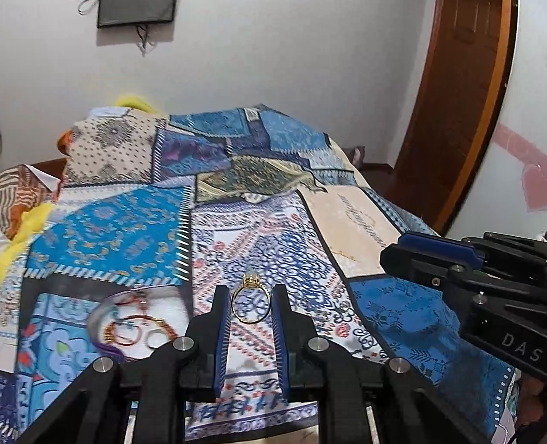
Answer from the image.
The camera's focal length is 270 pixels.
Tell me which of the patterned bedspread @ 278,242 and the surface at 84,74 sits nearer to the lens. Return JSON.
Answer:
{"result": "patterned bedspread @ 278,242"}
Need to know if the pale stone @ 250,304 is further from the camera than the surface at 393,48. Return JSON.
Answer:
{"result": false}
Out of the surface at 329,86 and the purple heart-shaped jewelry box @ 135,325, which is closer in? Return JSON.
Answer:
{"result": "purple heart-shaped jewelry box @ 135,325"}
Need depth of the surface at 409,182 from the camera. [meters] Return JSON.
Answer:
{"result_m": 2.00}
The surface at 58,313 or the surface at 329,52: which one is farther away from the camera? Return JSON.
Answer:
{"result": "surface at 329,52"}
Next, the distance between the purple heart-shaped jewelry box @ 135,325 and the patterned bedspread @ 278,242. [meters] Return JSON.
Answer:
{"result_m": 0.18}
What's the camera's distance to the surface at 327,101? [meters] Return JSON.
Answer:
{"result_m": 1.67}
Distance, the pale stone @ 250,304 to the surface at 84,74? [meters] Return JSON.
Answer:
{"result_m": 1.48}
